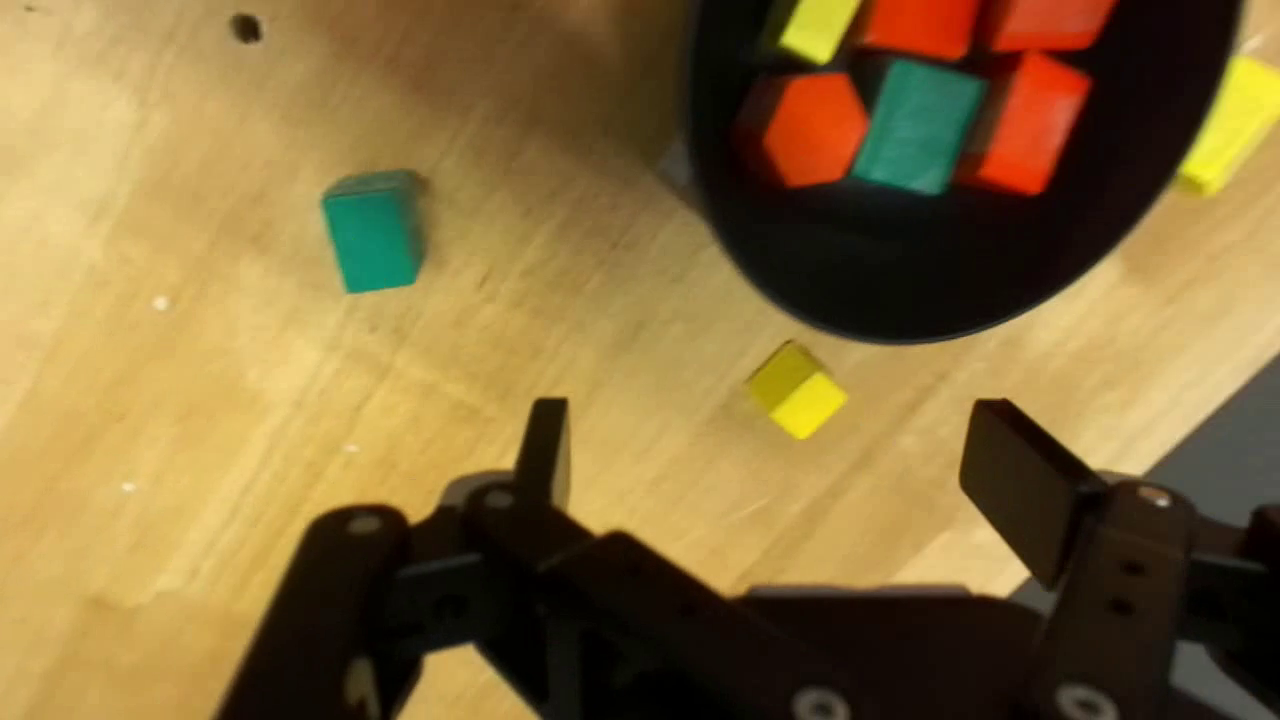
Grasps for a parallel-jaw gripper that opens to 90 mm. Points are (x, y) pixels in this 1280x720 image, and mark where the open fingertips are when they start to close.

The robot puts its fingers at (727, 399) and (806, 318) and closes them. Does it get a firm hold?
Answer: No

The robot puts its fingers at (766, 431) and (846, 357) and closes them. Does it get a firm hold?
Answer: Yes

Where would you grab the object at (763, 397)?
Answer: [[755, 425], [841, 350]]

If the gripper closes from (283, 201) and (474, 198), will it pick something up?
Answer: Yes

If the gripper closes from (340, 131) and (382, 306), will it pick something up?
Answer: Yes

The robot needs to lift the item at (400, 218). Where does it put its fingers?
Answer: [[317, 227], [450, 216]]

